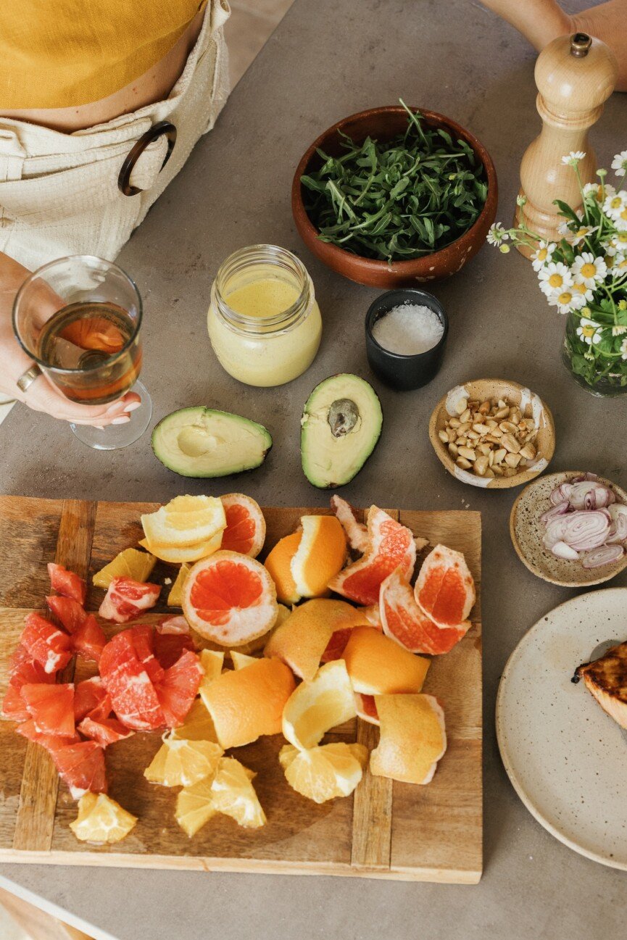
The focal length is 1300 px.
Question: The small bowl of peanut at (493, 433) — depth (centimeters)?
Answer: The camera is 108.2 cm from the small bowl of peanut at (493, 433).

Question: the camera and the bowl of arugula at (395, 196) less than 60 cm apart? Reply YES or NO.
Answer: NO

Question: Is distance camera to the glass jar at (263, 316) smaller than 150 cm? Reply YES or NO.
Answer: YES

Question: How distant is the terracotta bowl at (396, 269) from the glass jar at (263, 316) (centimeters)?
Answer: The distance is about 12.0 cm.

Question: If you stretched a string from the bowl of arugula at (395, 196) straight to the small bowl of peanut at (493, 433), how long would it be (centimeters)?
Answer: It's about 22.4 cm.

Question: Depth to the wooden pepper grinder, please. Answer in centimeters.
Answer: The depth is 106.3 cm.

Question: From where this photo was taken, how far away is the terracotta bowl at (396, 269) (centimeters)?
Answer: Close to 109.5 cm.

